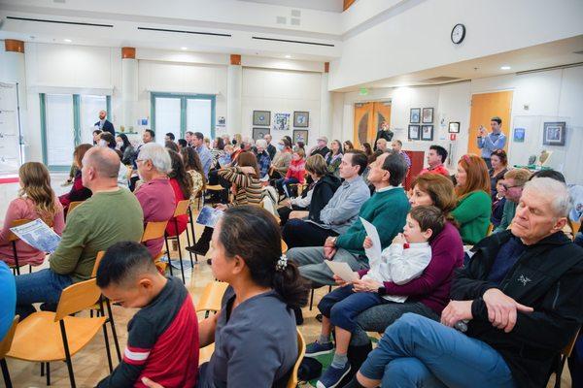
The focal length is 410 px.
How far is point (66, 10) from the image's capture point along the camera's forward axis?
10688 mm

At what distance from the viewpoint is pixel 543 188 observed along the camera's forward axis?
1735 millimetres

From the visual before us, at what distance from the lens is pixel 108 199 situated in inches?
98.7

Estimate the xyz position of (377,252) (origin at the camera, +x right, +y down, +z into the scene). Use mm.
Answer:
(527, 360, 2533)

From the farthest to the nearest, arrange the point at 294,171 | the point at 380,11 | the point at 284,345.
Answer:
the point at 380,11
the point at 294,171
the point at 284,345

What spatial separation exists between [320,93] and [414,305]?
41.2ft

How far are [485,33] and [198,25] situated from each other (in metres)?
7.85

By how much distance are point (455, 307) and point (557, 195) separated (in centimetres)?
63

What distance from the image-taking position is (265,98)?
13.7 m

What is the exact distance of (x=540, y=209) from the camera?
172 cm

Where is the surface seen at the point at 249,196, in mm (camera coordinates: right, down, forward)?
(-465, 27, 4543)

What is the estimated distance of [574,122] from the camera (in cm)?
677

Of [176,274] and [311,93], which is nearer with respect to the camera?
[176,274]

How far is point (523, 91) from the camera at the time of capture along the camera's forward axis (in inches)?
313

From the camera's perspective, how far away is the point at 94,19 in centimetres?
1091

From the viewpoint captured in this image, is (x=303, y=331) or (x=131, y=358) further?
(x=303, y=331)

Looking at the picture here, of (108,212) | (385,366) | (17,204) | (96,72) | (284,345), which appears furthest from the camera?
(96,72)

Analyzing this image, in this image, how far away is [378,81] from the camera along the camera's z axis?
10.9 metres

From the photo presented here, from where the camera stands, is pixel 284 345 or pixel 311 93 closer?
pixel 284 345

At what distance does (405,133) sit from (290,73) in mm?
4642

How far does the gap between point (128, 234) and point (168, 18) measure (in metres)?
10.4

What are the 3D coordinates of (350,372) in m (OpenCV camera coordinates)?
(0.35, 1.07, 2.47)

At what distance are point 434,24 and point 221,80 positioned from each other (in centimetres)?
717
